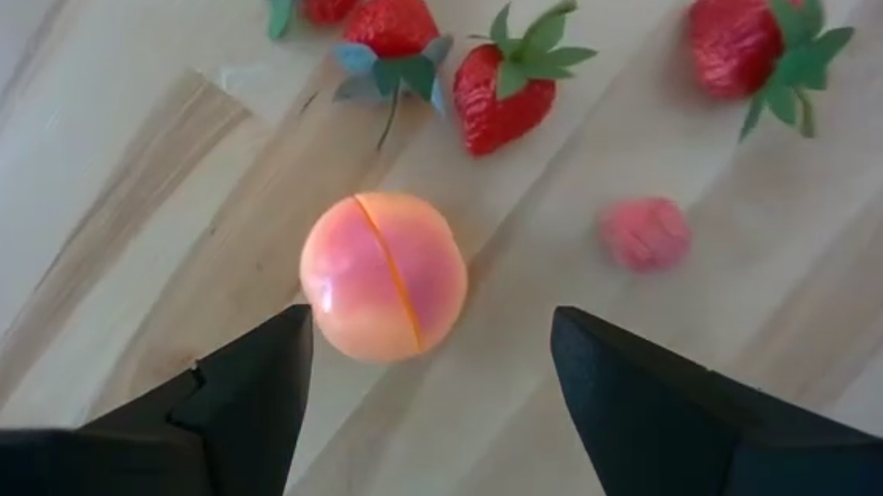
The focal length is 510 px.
**Is the pale pink berry located at x=646, y=234 leftward or rightward of the gripper?**
right

**Please estimate the fingertips' distance from the pink-orange peach located at x=384, y=278. Measure in cm.**
4.8 centimetres

**Tell me whether the jaws would still fall short of the pale pink berry located at x=646, y=234 once pushed 12 centimetres along their axis. Return a boolean.**
false

